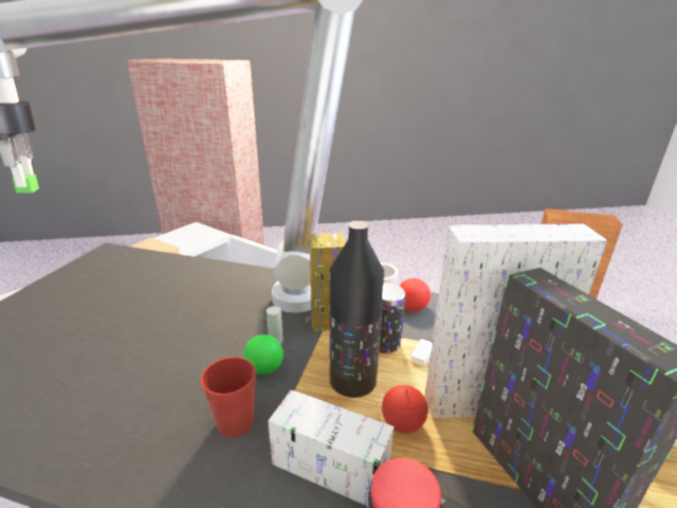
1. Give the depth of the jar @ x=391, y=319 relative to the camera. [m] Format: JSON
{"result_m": 0.777}
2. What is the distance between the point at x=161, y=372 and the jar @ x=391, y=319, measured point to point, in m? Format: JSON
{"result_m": 0.447}
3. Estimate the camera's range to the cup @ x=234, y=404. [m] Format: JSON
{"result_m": 0.604}
